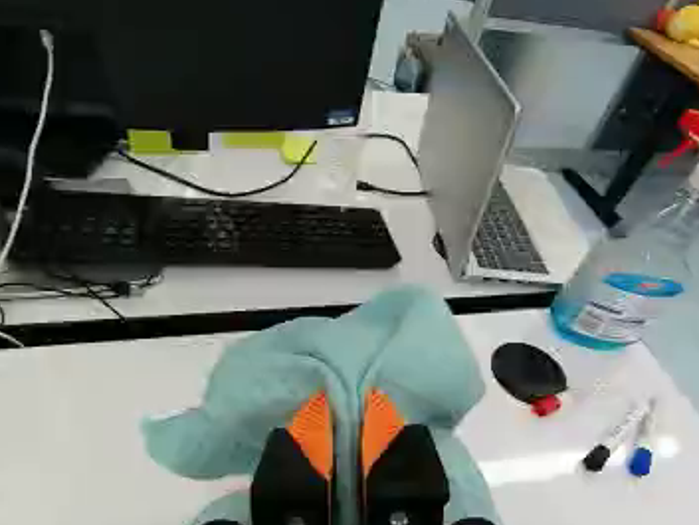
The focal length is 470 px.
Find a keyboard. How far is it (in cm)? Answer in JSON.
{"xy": [208, 228], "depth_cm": 57.4}
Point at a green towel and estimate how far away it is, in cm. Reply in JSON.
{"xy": [375, 345], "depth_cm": 18.6}
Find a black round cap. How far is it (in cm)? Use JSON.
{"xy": [527, 371], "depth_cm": 54.0}
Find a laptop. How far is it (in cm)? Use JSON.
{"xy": [507, 226], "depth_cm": 69.0}
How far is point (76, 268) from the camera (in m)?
0.52
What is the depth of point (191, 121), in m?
0.50
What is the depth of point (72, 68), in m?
0.43
